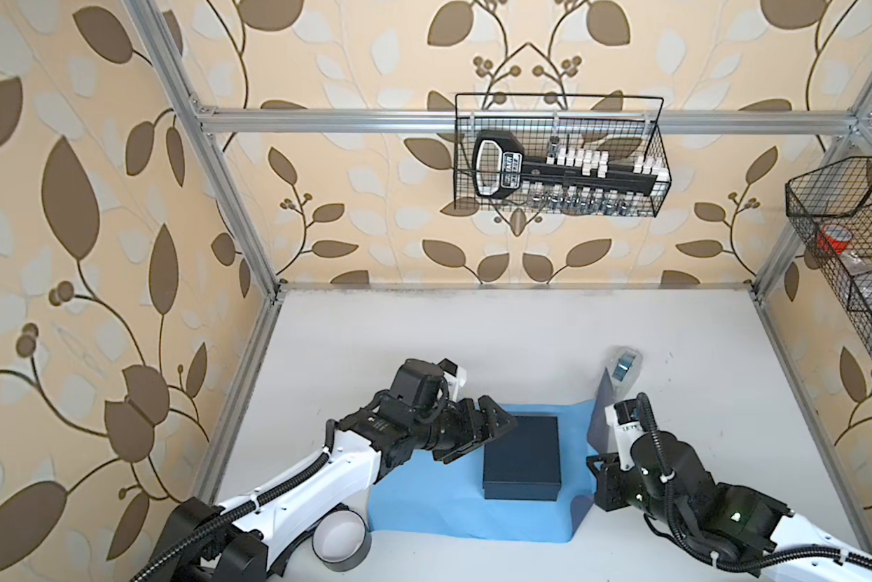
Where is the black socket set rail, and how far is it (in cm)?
(590, 177), 83.0 cm
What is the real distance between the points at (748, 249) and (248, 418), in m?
1.137
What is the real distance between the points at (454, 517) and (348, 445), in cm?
37.0
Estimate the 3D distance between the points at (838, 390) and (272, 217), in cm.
121.3
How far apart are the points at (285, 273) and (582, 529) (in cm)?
88.8
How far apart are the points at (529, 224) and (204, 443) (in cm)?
80.4
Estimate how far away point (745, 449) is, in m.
0.962
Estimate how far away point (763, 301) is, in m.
1.258
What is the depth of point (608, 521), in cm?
86.8
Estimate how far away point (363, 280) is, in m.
1.261
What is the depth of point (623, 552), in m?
0.845
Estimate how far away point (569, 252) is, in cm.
118.8
